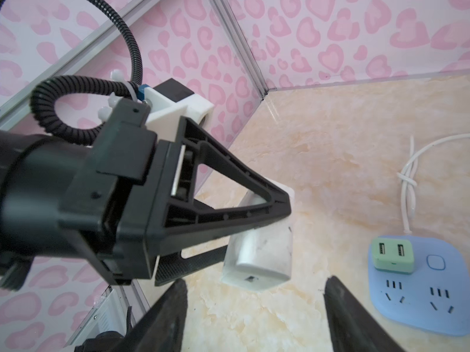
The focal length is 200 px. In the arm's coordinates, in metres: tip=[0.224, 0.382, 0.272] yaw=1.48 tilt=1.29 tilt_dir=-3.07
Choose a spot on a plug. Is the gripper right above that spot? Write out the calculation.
Plug: at (260, 253)
Where the gripper would land: (349, 347)
Error right in the image ~ -0.004 m
Error up in the image ~ 0.025 m
Image right, in the arm's axes = (cos(yaw), sin(yaw)) = (cos(1.48), sin(1.48)) = (0.091, 0.996)
Image up, in the arm's axes = (-sin(yaw), cos(yaw)) = (-0.996, 0.091)
Move = error right * image right + error up * image up = -0.004 * (0.091, 0.996) + 0.025 * (-0.996, 0.091) = (-0.025, -0.002) m
Goal = tip + move = (0.224, 0.382) + (-0.025, -0.002) = (0.199, 0.380) m
Length of the move = sqrt((-0.025)**2 + (-0.002)**2) = 0.025 m
Lined up (within 0.02 m)? 0.025 >= 0.02, so no
